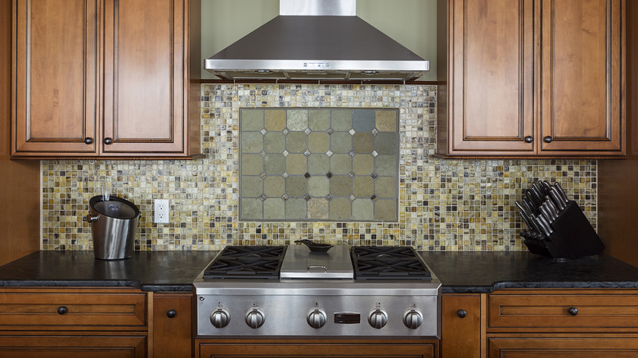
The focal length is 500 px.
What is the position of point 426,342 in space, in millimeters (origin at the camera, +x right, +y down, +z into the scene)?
(424, 643, 1979)

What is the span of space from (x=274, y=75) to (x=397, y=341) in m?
1.37

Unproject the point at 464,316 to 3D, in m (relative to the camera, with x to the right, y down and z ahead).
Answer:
(0.57, 0.54, 1.98)

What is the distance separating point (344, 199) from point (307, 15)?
956mm

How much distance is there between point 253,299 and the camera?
6.50 ft

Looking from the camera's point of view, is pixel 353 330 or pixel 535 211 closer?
pixel 353 330

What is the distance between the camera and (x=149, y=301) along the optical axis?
1.99 meters

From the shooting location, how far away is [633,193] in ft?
7.63

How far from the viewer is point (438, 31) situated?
255cm

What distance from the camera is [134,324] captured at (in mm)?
2006

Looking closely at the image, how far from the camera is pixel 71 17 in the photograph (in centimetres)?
229

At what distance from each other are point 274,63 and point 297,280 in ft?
3.04

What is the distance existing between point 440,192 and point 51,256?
2013 mm

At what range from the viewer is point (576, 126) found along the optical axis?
2.33 metres

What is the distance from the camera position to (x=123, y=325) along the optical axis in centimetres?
201

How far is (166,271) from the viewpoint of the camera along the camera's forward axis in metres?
2.19

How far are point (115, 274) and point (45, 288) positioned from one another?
0.87ft

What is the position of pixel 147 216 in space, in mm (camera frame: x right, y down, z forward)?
(-910, 198, 2664)

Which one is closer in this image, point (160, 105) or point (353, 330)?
point (353, 330)

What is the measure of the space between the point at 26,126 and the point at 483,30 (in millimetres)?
2147

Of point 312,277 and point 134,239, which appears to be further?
point 134,239
